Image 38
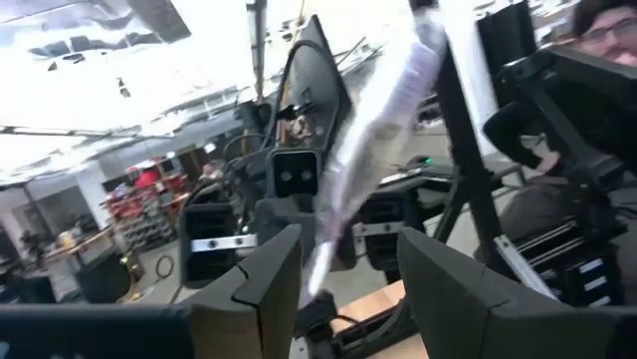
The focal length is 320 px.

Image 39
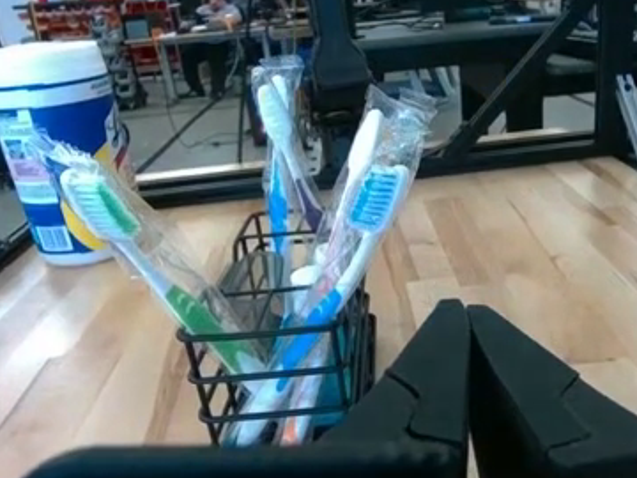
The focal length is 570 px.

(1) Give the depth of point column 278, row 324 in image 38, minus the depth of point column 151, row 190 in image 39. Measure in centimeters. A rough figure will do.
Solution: -75
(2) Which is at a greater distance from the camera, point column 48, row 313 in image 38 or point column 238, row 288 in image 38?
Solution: point column 238, row 288 in image 38
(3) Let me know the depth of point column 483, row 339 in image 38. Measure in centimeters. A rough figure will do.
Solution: 6
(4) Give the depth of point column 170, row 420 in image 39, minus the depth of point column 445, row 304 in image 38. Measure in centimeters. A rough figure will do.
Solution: 32
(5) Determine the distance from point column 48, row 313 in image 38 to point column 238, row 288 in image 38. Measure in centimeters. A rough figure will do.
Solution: 3
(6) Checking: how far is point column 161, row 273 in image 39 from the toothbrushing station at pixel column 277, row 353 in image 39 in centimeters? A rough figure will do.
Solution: 7
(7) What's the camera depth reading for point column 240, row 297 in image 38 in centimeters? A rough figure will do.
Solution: 6
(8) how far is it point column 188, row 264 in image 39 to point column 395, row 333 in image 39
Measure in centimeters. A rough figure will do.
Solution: 21
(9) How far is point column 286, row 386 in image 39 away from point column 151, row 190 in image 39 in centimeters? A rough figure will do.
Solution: 58
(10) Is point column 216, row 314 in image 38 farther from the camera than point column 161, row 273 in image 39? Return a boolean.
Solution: False
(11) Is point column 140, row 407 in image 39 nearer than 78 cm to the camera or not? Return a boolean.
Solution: True
